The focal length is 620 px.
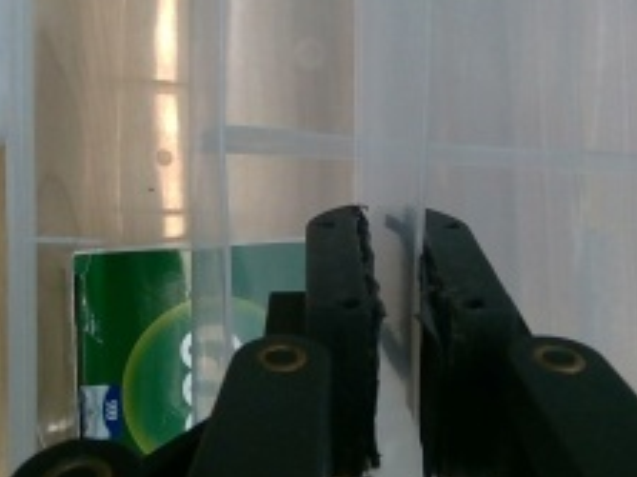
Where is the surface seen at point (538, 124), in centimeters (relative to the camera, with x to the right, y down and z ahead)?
(7.1, -3.7, 19.8)

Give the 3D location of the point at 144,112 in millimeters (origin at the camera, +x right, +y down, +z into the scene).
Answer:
(-72, -52, 258)

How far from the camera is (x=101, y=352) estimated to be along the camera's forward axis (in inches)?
6.85

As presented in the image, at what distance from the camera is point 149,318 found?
179 mm

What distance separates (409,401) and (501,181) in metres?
0.113

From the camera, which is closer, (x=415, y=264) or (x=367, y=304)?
(x=367, y=304)

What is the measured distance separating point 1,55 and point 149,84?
11.3 cm

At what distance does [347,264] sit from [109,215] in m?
0.185

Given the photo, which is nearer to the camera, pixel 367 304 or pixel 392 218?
pixel 367 304

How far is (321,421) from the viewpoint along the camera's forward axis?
61 millimetres

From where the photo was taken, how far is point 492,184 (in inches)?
7.53

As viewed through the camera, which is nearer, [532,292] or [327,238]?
[327,238]

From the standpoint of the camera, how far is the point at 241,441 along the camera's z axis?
59mm

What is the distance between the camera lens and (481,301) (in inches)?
3.10

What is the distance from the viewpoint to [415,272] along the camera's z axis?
0.343 feet

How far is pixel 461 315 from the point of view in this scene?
0.076 metres

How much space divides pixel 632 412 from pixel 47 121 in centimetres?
23.6

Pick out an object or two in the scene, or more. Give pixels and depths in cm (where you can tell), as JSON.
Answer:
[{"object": "green packet", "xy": [138, 349], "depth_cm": 17.8}, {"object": "clear inner panel", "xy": [395, 61]}]
